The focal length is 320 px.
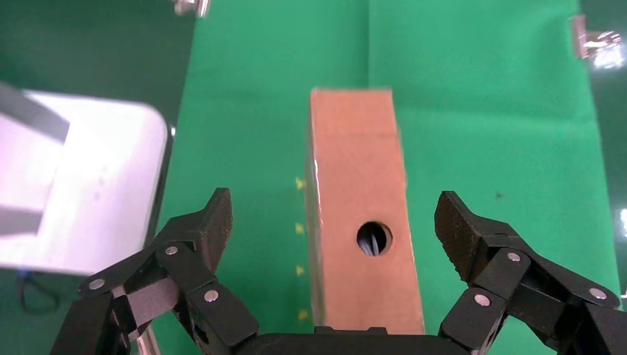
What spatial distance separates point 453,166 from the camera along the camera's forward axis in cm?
43.5

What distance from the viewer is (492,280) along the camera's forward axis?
0.298 feet

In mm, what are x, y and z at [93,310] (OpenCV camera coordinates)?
(-54, 32, 78)

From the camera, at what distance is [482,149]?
17.25 inches

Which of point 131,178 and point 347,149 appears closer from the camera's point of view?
point 347,149

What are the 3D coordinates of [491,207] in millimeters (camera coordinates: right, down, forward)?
(229, 35, 419)

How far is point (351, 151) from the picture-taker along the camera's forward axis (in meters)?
0.179

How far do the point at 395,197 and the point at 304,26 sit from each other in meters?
0.414

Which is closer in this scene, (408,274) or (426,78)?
(408,274)

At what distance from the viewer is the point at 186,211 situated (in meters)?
0.431

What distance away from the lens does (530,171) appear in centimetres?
42.8

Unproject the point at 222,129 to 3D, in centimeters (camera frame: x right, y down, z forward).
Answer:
(-13.2, -7.3, 45.9)

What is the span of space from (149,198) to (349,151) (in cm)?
74.7

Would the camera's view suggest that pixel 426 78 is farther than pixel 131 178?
No

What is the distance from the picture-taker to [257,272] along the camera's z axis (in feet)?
1.344

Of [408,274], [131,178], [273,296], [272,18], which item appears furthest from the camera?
[131,178]

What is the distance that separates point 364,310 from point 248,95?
0.385 metres

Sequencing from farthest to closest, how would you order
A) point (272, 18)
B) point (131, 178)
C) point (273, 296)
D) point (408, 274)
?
point (131, 178) → point (272, 18) → point (273, 296) → point (408, 274)

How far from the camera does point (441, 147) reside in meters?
0.442

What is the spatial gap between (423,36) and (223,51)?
0.304 m

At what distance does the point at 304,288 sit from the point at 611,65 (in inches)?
20.83

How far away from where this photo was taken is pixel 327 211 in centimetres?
17.1

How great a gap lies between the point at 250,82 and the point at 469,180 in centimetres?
33.8
